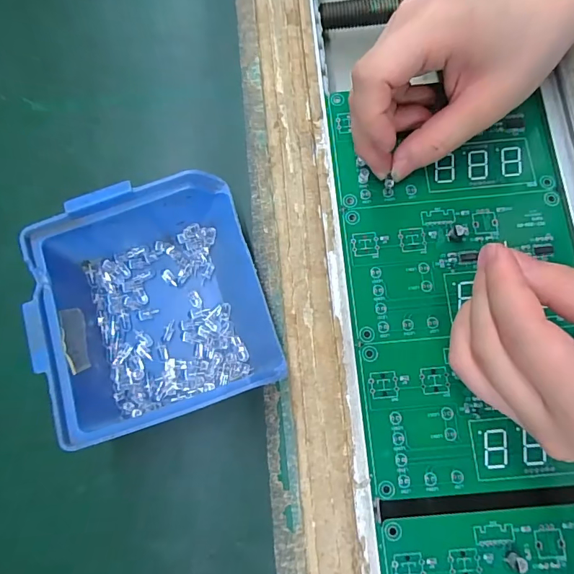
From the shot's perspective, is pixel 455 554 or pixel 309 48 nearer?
pixel 455 554

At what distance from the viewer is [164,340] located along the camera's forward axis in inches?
8.86

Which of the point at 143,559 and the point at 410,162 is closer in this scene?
the point at 143,559

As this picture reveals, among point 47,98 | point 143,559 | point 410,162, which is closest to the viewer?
point 143,559

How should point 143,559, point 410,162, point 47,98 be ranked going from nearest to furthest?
1. point 143,559
2. point 410,162
3. point 47,98

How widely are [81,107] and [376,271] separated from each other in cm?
20.0

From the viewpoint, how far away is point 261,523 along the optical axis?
206 millimetres

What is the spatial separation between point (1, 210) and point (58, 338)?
112mm

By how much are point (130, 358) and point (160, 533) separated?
3.32 inches

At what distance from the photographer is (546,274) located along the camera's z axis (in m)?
0.188

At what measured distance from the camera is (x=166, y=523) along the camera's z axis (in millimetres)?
209

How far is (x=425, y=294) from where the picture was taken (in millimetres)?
238

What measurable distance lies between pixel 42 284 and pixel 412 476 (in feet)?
0.645

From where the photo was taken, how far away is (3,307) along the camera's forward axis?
0.787 ft

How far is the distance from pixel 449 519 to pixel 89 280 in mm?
220

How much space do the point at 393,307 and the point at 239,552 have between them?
14.2 centimetres

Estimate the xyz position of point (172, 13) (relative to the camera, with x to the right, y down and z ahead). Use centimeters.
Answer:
(-7.2, -17.3, 27.6)

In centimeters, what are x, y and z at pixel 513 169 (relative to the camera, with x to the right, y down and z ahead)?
(13.1, -6.8, 25.2)

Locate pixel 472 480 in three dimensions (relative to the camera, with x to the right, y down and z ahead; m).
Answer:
(0.092, 0.096, 0.216)

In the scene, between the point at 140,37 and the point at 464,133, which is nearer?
the point at 464,133

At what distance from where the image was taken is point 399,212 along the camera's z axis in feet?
0.818

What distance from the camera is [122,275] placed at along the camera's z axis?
0.234 m

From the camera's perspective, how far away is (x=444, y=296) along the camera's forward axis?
9.34 inches
